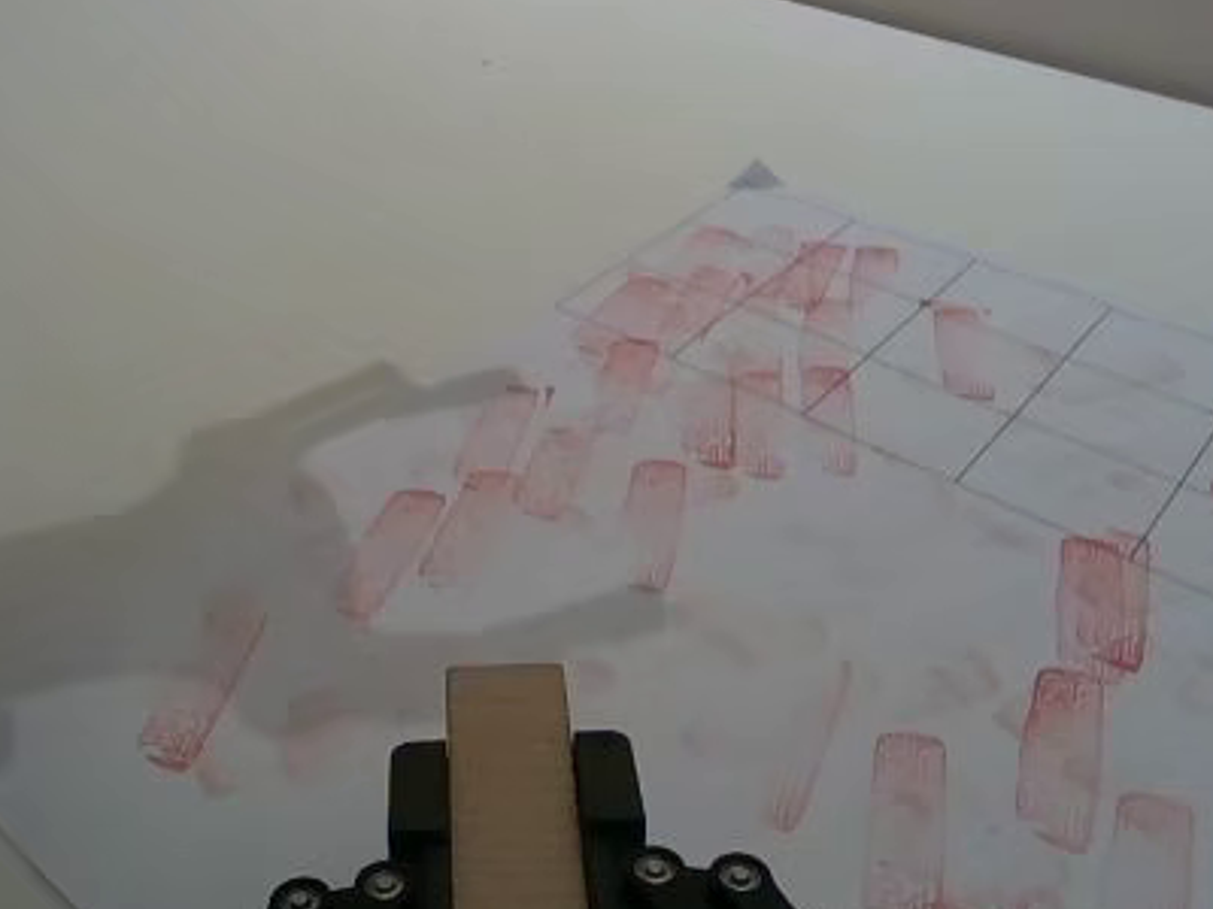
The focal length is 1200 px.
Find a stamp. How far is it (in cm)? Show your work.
Position in the image: (514, 843)
Edge pixels: (449, 843), (580, 837)
Size in the image = √((580 - 449)² + (843 - 837)²) = 131 px
Real size ≈ 1.7 cm
Distance from the camera = focal length · real size / size in the image = 1200 · 1.7 / 131 = 15.6 cm
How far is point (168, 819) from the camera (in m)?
0.204
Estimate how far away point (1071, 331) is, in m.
0.315
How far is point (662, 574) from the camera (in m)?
0.248
